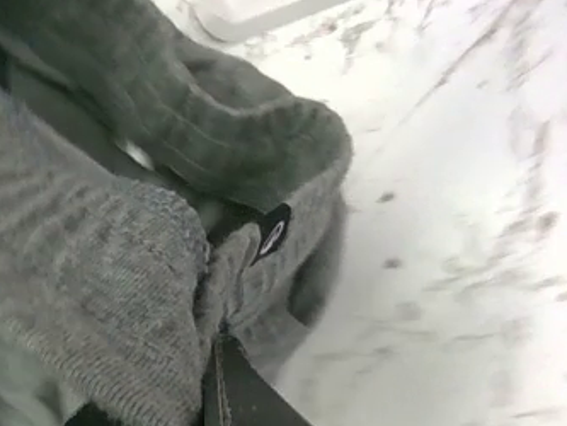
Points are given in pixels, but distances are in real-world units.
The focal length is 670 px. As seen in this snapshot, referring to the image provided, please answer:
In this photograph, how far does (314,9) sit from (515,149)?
17.6 cm

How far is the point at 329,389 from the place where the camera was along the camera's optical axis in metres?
0.389

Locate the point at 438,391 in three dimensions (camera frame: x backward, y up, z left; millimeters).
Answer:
(-390, -102, -88)

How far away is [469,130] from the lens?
18.45 inches

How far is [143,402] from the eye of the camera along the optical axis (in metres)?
0.091

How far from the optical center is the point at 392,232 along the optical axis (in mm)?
434

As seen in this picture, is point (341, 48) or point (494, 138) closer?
point (494, 138)

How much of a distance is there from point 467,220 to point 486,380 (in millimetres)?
102

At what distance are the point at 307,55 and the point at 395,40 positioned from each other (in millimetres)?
65

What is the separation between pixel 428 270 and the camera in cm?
42.3

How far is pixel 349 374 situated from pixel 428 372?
45mm

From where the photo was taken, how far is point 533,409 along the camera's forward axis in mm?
387

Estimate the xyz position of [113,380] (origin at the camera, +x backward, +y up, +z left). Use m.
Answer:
(-0.099, -0.026, 0.026)

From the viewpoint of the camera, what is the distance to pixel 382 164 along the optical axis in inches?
17.96

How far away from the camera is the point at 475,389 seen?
1.284 ft

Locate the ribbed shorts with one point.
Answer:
(51, 205)

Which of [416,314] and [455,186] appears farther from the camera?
[455,186]

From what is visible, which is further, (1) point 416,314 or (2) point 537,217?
(2) point 537,217
